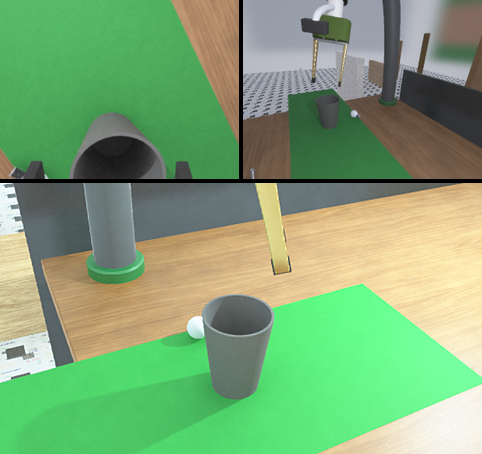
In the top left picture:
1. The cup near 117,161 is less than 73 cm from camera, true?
yes
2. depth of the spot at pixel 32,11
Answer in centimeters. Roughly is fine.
Somewhere near 29 cm.
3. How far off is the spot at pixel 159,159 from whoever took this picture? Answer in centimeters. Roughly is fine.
Somewhere near 22 cm.
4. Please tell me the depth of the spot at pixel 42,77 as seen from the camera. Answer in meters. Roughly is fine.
Approximately 0.30 m.
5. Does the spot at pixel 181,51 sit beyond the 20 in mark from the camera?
no
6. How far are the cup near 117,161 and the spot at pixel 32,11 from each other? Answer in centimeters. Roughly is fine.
approx 19 cm
